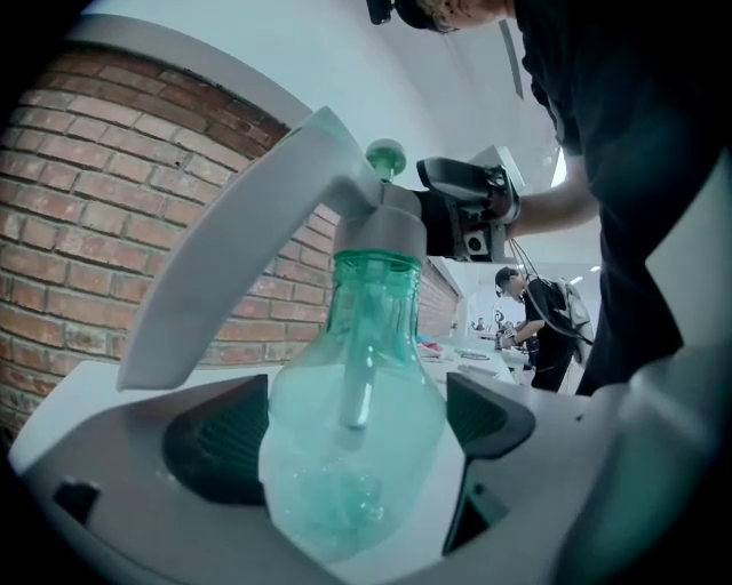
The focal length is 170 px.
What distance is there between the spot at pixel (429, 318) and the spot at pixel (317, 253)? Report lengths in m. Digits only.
1.357
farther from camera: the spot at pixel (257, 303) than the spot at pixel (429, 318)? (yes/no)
no
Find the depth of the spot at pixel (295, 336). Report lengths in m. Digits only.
0.480
